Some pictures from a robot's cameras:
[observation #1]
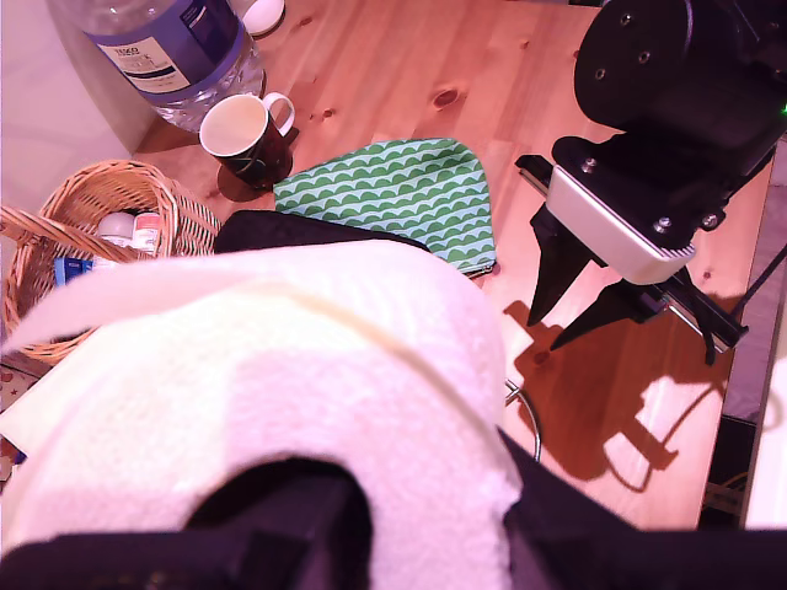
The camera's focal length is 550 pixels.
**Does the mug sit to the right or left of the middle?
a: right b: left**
b

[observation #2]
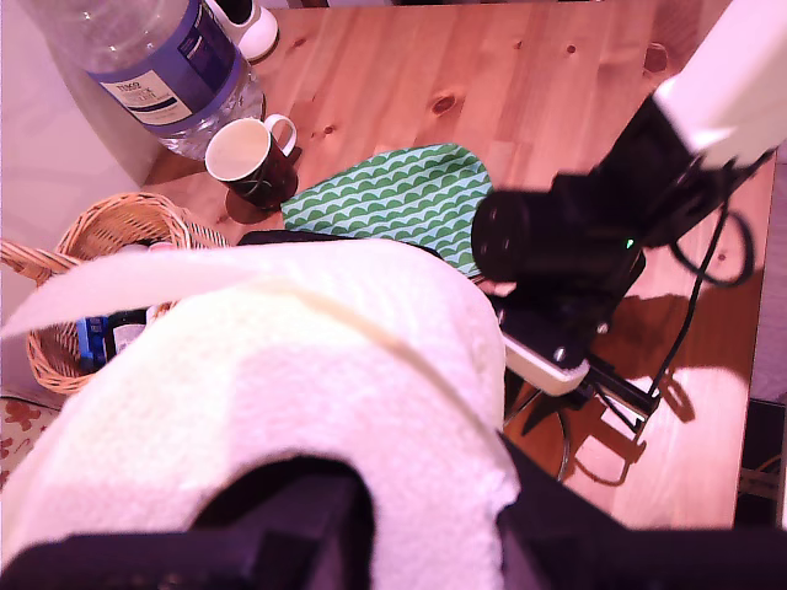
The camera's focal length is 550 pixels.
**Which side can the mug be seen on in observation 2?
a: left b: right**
a

